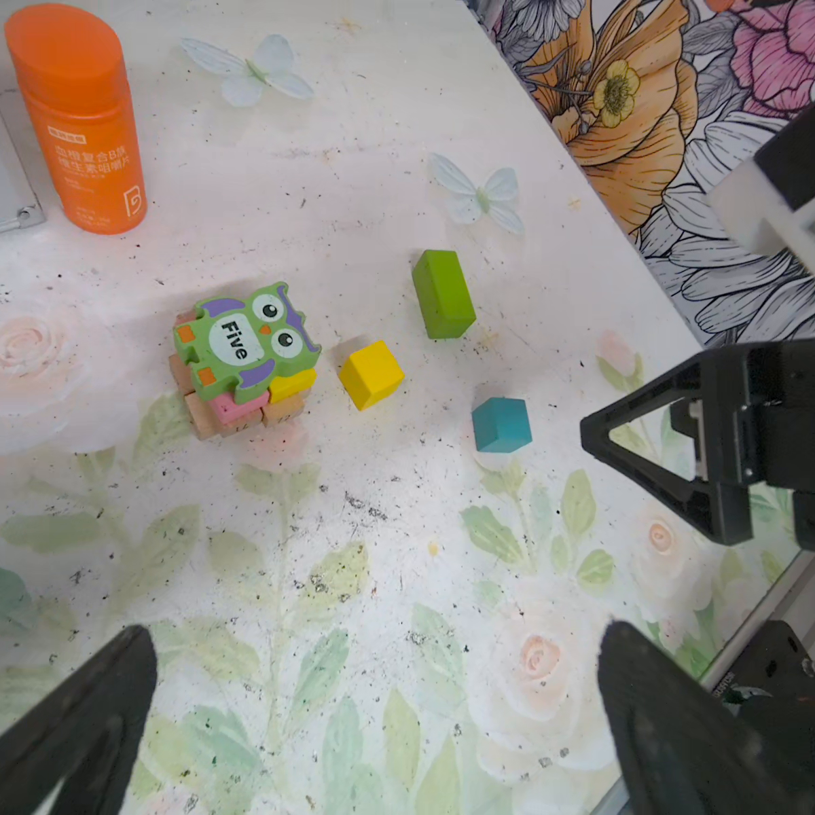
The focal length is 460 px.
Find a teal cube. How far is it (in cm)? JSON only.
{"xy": [502, 431], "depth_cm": 32.5}
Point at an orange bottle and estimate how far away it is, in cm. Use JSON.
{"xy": [68, 58], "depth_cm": 22.4}
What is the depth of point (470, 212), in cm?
44.7
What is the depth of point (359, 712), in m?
0.26
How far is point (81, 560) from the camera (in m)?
0.24
